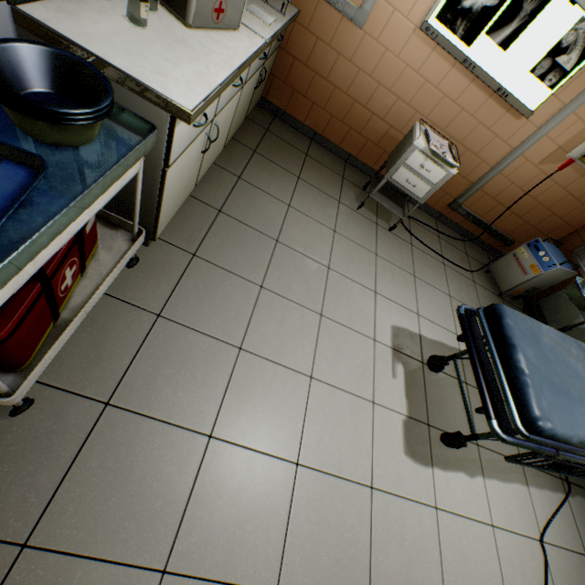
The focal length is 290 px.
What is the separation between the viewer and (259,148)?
116 inches

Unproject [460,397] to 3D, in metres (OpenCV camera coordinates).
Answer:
(1.41, 0.88, 2.45)

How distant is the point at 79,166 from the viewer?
0.93m

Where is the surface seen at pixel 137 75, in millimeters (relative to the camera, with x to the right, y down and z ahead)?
(-584, -818, 1103)

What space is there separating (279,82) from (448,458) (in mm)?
3843

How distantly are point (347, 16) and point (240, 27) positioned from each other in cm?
146

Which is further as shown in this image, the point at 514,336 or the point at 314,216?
the point at 314,216

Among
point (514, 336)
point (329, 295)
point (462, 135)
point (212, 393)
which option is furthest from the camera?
point (462, 135)

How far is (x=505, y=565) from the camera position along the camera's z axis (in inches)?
73.0

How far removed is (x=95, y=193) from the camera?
87 centimetres

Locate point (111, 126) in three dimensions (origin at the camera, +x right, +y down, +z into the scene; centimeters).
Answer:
(-67, -61, 108)

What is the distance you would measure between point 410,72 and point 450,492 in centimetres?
364

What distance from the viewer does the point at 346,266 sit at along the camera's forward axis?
2641 mm

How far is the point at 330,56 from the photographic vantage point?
9.60 feet

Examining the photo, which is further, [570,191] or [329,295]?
[570,191]

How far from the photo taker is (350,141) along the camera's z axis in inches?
138

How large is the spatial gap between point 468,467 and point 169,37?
10.3 ft

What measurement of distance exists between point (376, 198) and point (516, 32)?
5.60 ft

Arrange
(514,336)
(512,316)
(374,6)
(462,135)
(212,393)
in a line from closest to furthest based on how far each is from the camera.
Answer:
(212,393), (514,336), (512,316), (374,6), (462,135)

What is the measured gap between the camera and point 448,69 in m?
2.83

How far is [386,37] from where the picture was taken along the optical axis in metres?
2.74

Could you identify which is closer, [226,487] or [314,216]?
[226,487]

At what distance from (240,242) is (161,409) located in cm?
125
